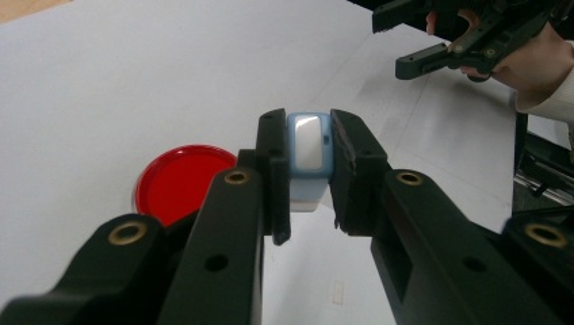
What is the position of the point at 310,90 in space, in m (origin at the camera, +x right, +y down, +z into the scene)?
(0.024, -0.075, 0.302)

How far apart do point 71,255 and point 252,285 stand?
0.18m

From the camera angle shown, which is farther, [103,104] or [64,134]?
[103,104]

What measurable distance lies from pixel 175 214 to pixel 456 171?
242 millimetres

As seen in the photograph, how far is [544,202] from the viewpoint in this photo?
1.28 meters

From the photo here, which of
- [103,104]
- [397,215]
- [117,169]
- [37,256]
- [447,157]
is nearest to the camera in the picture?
[397,215]

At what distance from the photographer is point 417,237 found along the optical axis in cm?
6.0

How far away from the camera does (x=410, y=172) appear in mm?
82

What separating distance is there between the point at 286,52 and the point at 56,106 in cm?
22.6

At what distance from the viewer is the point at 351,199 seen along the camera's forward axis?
0.290 ft

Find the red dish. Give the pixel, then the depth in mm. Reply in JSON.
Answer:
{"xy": [179, 182], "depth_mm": 200}

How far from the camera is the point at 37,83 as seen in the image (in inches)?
9.67

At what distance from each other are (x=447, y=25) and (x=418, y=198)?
0.956 ft

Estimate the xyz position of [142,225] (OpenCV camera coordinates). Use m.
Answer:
(-0.031, 0.013, 0.063)

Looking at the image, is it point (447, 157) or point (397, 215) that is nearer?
point (397, 215)

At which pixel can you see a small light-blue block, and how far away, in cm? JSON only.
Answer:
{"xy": [309, 157], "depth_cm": 10.4}

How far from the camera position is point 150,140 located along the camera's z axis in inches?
9.11

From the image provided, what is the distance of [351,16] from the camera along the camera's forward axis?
0.41m

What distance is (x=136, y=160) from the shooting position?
0.718 ft
